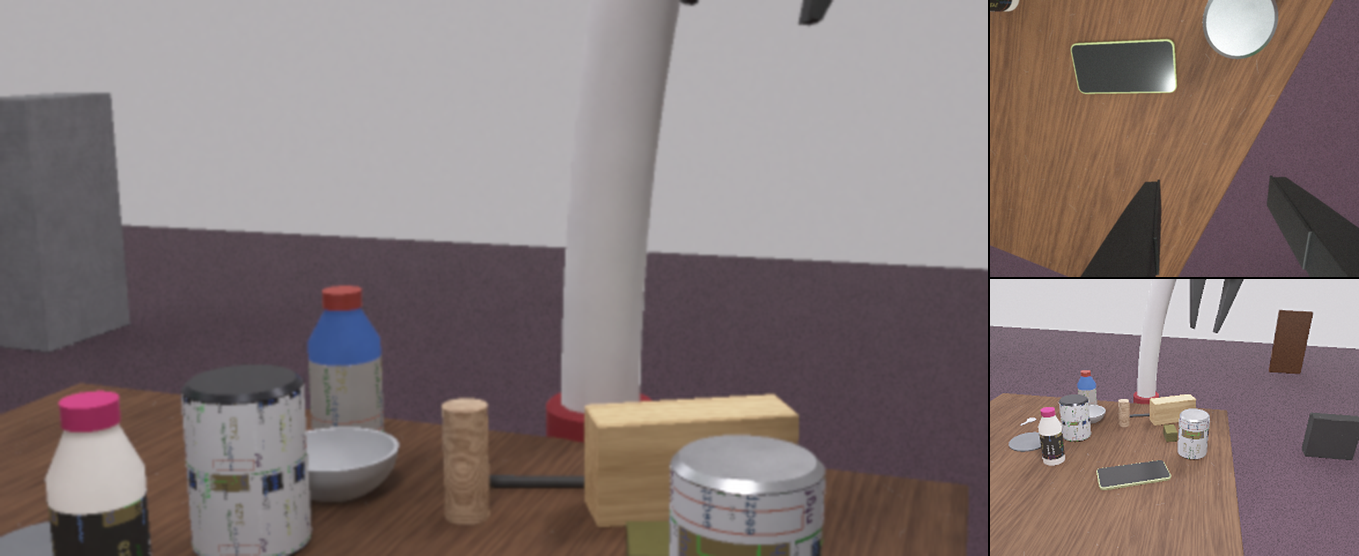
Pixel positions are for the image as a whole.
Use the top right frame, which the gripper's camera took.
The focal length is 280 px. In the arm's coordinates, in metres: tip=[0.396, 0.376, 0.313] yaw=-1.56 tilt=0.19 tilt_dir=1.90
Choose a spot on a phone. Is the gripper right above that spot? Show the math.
Phone: at (1125, 66)
Spot straight below the gripper: (1222, 61)
Error right in the picture: about -0.142 m
Error up in the picture: about -0.006 m
Picture right, in the arm's axes = (cos(yaw), sin(yaw)) = (cos(-1.56), sin(-1.56)) = (0.011, -1.000)
Picture up, in the arm's axes = (-sin(yaw), cos(yaw)) = (1.000, 0.011)
Move = error right * picture right + error up * picture up = -0.142 * (0.011, -1.000) + (-0.006) * (1.000, 0.011) = (-0.008, 0.142) m
Goal = tip + move = (0.396, 0.376) + (-0.008, 0.142) = (0.388, 0.518) m
Distance to move = sqrt((-0.008)^2 + 0.142^2) = 0.142 m
Lined up (within 0.02 m)? 0.142 >= 0.02, so no
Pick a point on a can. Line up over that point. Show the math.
Can: at (1239, 26)
Spot straight below the gripper: (1222, 61)
Error right in the picture: about 0.017 m
Error up in the picture: about 0.053 m
Picture right, in the arm's axes = (cos(yaw), sin(yaw)) = (cos(-1.56), sin(-1.56)) = (0.011, -1.000)
Picture up, in the arm's axes = (-sin(yaw), cos(yaw)) = (1.000, 0.011)
Move = error right * picture right + error up * picture up = 0.017 * (0.011, -1.000) + 0.053 * (1.000, 0.011) = (0.053, -0.016) m
Goal = tip + move = (0.396, 0.376) + (0.053, -0.016) = (0.449, 0.360) m
Distance to move = sqrt(0.053^2 + (-0.016)^2) = 0.055 m
Lined up before the move (within 0.02 m)? 0.055 >= 0.02, so no
